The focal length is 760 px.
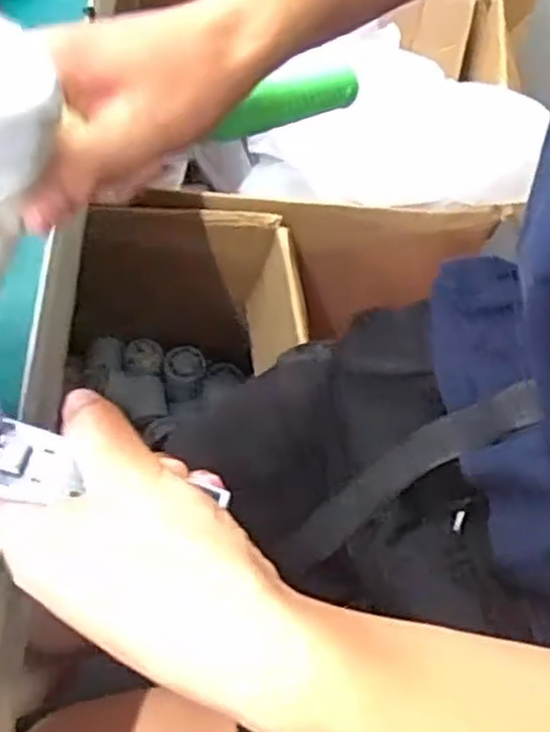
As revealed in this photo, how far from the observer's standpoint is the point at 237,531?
0.263m

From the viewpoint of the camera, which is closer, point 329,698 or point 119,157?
point 329,698

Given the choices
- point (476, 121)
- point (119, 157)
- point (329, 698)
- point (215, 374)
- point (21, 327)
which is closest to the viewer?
point (329, 698)

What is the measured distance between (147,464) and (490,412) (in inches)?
9.98

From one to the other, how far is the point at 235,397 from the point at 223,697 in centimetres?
35.5

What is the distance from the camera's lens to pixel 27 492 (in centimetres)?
29.0

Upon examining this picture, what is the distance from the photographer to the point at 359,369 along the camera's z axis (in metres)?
0.519

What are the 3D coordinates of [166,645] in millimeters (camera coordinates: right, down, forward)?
(-35, 88, 252)

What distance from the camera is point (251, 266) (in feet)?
2.784

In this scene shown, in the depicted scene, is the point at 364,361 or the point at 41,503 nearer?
the point at 41,503

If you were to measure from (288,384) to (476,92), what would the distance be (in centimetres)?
53.9

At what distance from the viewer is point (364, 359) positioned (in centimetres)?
52.4

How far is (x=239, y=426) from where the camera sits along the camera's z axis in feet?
1.890

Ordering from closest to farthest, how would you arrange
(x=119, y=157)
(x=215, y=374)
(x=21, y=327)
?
(x=119, y=157) → (x=21, y=327) → (x=215, y=374)

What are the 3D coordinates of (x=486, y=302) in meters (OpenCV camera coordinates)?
(0.134, -0.042, 0.492)

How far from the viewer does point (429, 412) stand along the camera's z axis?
1.580ft

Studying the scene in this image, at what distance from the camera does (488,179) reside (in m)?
1.013

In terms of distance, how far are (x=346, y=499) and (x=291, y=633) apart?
0.256 meters

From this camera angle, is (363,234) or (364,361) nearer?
(364,361)

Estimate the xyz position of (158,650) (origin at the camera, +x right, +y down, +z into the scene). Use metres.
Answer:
(-0.038, 0.090, 0.252)

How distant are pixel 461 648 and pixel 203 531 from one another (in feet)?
0.311

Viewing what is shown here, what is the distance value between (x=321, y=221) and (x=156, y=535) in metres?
0.564

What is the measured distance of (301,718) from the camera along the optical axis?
24.0 cm
